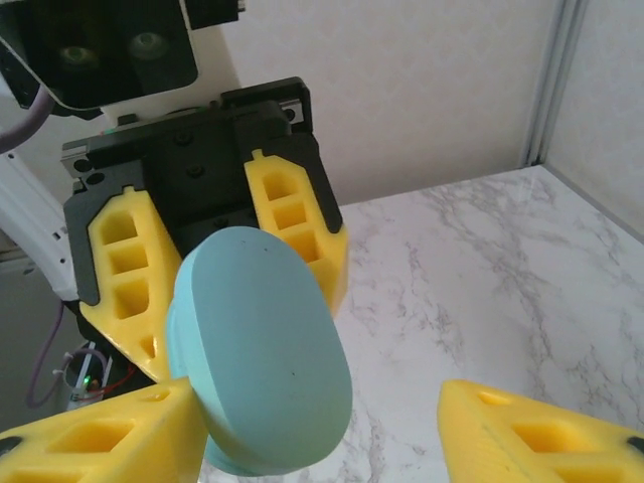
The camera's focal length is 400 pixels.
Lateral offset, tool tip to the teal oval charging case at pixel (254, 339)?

Probably 15 millimeters to the left.

